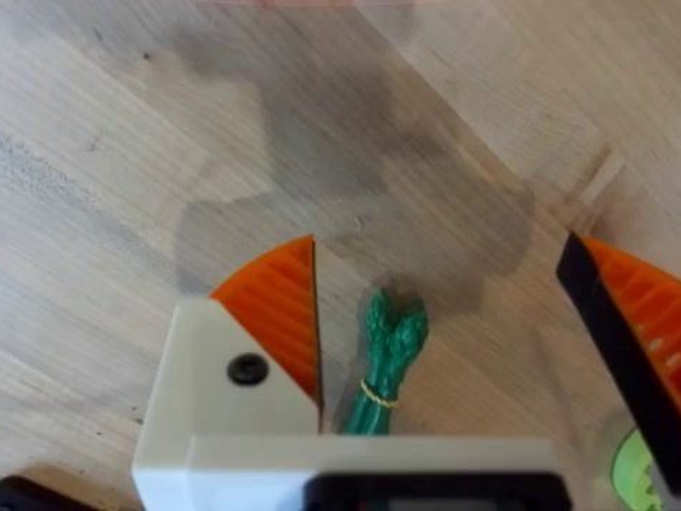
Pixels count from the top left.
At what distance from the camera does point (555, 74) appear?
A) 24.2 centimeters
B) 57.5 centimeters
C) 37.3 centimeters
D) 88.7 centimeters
A) 24.2 centimeters
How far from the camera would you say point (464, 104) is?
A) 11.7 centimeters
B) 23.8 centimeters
B) 23.8 centimeters
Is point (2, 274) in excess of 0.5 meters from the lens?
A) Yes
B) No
B) No
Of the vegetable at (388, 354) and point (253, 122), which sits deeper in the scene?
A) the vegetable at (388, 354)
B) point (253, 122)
A) the vegetable at (388, 354)
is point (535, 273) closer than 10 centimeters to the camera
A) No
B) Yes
A) No
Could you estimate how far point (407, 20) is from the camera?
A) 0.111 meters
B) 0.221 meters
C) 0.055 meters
B) 0.221 meters
